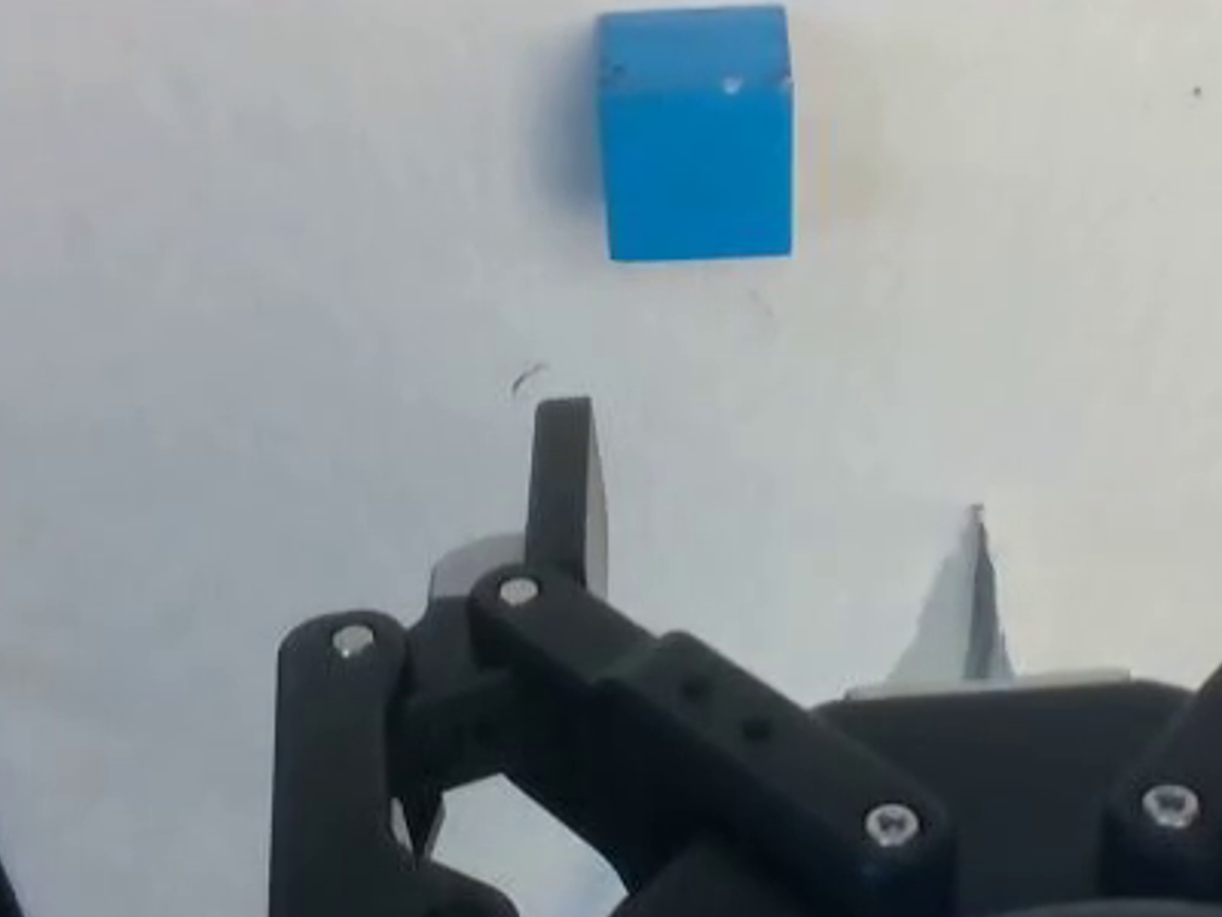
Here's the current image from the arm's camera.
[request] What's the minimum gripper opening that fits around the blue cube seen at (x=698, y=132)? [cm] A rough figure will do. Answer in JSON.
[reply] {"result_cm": 5}
